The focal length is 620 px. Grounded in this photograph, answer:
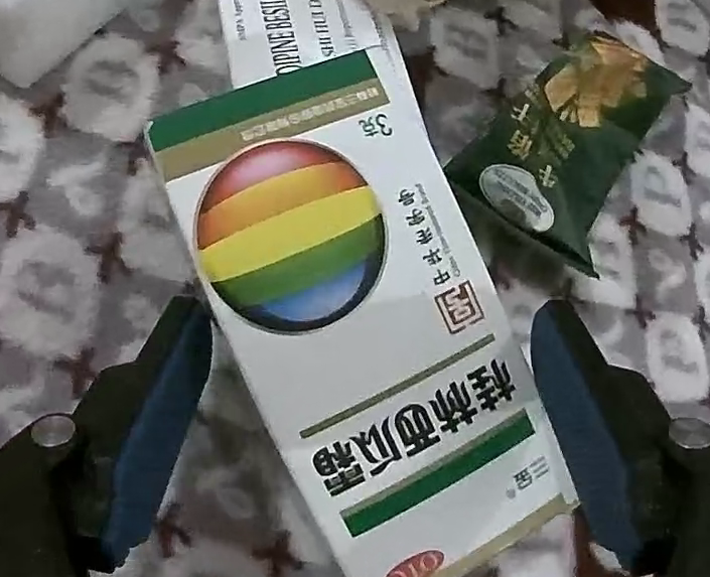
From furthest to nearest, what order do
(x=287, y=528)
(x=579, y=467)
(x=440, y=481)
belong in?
(x=287, y=528) > (x=440, y=481) > (x=579, y=467)

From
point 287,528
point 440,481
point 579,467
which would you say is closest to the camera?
point 579,467

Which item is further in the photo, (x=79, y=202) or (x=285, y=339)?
(x=79, y=202)

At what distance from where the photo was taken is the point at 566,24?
0.185 metres

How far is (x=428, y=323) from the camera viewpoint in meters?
0.112

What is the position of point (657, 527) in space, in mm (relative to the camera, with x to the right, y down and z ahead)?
(36, 31, 67)

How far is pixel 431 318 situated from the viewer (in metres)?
0.112

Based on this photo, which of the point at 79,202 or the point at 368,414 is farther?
the point at 79,202

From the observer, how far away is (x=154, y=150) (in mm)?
103

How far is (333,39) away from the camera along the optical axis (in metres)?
0.143

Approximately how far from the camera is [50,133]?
13.6cm

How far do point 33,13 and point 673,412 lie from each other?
0.194 metres

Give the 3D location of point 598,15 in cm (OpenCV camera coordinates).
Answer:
(8.6, -9.2, 18.9)

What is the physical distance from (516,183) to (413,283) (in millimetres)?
60

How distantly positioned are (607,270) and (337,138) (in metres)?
0.100

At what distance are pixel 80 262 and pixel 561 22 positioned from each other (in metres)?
0.164

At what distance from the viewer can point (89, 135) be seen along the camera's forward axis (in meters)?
0.139

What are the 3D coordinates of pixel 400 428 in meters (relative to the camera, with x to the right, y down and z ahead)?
(0.008, 0.025, 0.108)

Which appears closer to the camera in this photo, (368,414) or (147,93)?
(368,414)

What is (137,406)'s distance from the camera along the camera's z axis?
86 mm

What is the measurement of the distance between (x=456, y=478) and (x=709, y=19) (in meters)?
0.219

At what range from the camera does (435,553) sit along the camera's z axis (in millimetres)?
107

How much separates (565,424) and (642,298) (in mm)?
91
